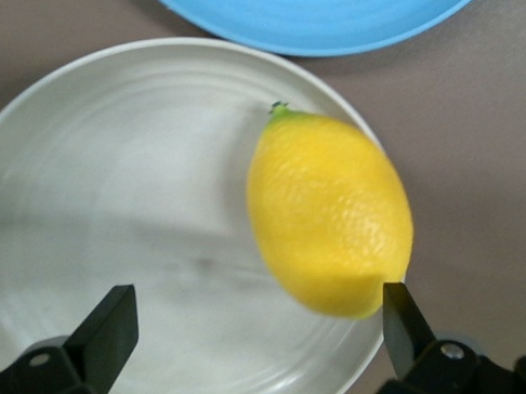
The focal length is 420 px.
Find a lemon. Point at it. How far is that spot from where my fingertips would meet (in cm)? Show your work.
Where the fingertips would meet: at (260, 289), depth ≈ 16.4 cm
Lemon: at (327, 202), depth ≈ 15.5 cm
Ahead = object depth − fingertip depth = 15.5 − 16.4 = -0.9 cm
Right of the fingertips ≈ 2.5 cm
Down from the fingertips ≈ -3.5 cm
Straight-line distance = √(ahead² + right² + down²) = √((-0.9)² + 2.5² + (-3.5)²) = 4.4 cm
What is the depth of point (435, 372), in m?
0.096
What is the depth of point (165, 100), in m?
0.191
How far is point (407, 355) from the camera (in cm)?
11.8
